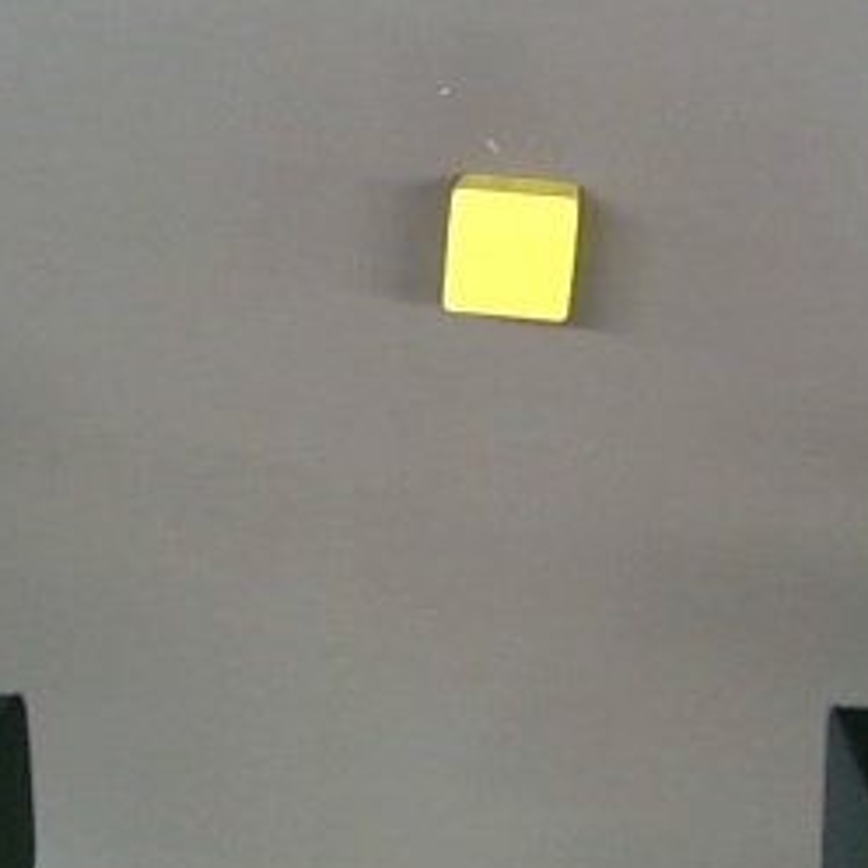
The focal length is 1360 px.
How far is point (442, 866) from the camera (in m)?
0.630
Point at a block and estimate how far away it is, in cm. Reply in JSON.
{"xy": [512, 253], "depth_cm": 52.9}
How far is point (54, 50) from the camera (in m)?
0.568
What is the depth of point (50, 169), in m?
0.577
